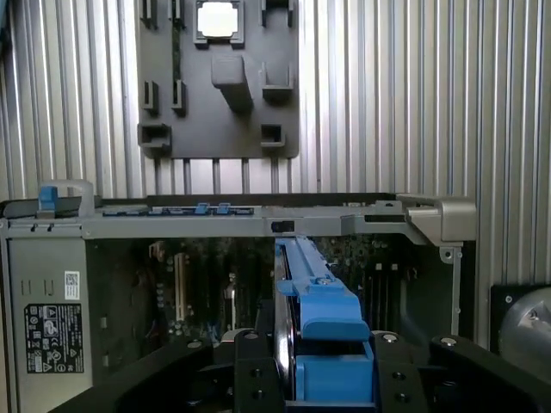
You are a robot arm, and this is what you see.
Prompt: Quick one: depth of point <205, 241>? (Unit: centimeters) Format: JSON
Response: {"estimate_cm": 44.0}

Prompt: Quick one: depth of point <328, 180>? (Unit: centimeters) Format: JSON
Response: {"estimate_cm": 45.6}

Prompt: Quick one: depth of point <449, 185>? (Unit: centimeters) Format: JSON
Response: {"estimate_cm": 45.9}

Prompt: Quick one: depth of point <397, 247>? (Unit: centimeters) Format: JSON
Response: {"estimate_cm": 44.0}

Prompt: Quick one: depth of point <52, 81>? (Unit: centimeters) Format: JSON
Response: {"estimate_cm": 44.3}

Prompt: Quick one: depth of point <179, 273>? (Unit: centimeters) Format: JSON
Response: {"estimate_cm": 43.3}

